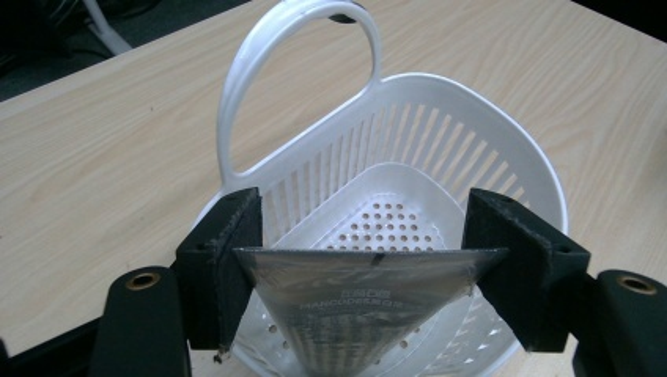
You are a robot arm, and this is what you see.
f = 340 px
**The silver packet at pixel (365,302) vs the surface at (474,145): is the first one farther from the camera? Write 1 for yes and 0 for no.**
0

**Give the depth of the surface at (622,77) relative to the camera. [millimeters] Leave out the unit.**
355

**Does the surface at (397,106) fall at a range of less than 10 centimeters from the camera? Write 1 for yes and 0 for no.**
0

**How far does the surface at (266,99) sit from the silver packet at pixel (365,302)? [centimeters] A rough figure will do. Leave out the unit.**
26

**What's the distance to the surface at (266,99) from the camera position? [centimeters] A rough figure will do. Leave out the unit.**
30

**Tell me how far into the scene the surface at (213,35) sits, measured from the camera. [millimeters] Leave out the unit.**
350

